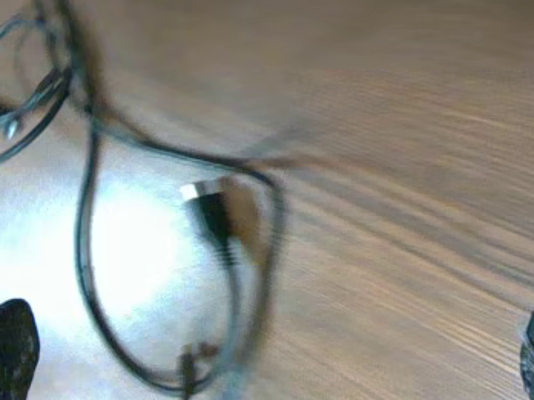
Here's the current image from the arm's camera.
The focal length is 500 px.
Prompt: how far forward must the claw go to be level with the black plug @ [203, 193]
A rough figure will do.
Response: approx. 19cm

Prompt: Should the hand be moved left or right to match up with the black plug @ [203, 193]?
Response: left

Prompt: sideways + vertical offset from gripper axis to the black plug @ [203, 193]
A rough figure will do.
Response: left: 5cm / down: 8cm

